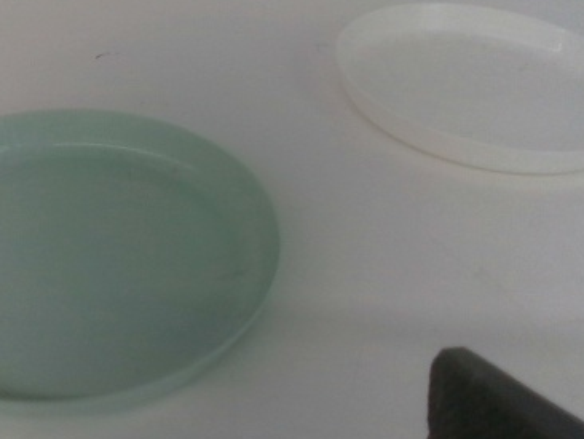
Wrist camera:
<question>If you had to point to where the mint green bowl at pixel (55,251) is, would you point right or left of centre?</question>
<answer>left</answer>
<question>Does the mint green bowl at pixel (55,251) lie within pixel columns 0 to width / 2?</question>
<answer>yes</answer>
